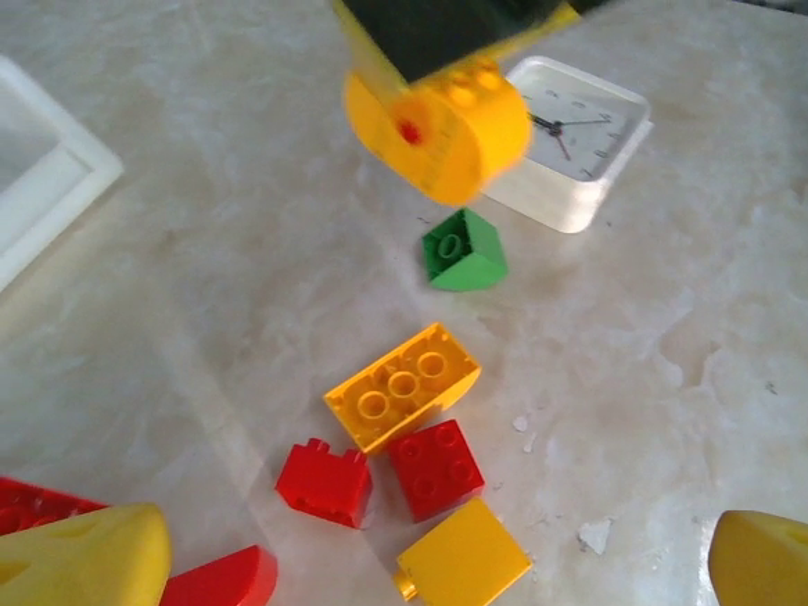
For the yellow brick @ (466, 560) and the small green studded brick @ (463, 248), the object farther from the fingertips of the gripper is the small green studded brick.
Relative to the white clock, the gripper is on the left.
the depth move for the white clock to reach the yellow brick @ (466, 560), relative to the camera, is closer
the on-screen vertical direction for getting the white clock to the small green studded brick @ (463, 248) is down
